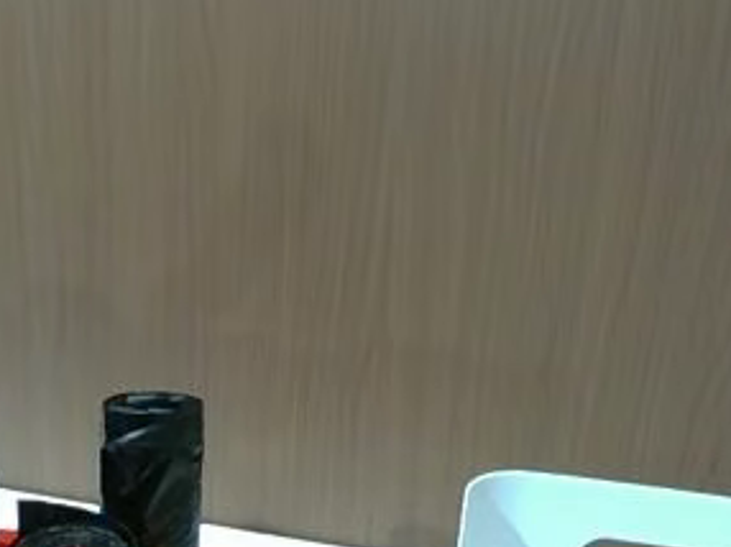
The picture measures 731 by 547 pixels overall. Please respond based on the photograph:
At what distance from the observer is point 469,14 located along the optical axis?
52.8cm

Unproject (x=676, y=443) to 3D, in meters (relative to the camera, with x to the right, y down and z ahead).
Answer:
(0.164, 0.092, 0.576)

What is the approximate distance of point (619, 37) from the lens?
0.52 meters

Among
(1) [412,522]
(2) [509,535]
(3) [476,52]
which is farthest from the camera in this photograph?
(1) [412,522]

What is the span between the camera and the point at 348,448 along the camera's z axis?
2.013ft

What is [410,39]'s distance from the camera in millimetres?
537

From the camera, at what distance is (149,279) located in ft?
1.97

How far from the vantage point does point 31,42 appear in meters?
0.57

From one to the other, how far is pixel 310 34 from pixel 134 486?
10.35 inches

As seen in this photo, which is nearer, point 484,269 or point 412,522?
point 484,269

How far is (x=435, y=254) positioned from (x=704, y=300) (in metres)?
0.14

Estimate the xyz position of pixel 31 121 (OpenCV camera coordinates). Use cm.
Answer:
(-19.9, -9.2, 58.3)

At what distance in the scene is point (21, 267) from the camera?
0.61m

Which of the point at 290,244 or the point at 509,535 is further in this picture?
the point at 290,244

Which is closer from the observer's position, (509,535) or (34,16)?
(509,535)

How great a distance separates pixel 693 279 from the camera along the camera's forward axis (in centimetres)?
54.7

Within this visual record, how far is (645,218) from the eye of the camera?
0.54 m

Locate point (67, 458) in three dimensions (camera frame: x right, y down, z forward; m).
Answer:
(-0.198, 0.124, 0.647)

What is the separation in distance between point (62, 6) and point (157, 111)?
81mm

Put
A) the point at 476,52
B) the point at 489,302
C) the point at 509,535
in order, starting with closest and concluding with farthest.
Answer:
the point at 509,535 → the point at 476,52 → the point at 489,302

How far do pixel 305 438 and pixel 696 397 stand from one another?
0.713 ft

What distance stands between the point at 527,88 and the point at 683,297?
0.440ft

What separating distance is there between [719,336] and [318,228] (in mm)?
215
